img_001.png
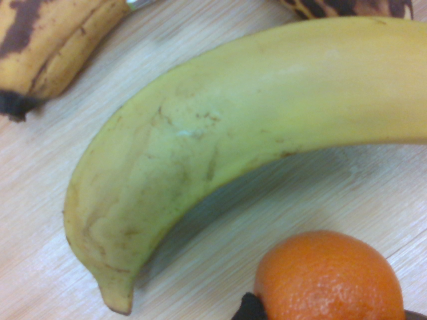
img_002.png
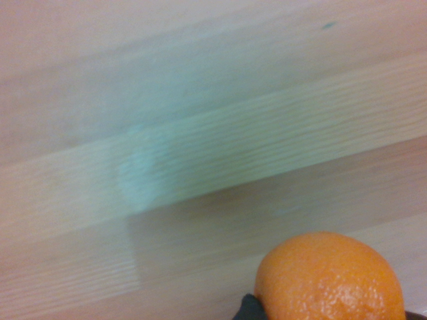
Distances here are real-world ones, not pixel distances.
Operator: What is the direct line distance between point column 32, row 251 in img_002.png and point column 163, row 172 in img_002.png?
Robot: 2.8 inches.
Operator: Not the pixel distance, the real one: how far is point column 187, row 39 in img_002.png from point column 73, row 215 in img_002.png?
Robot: 3.7 inches.
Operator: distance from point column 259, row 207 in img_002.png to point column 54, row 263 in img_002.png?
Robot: 3.9 inches.
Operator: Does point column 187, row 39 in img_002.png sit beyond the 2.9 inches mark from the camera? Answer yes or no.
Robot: Yes.
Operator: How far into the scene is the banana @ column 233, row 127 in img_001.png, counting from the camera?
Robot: 4.4 inches.
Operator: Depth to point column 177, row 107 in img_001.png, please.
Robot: 4.5 inches.
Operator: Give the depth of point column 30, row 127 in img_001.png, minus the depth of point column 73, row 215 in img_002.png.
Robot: -1.4 inches.
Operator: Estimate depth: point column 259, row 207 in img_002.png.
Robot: 7.5 inches.
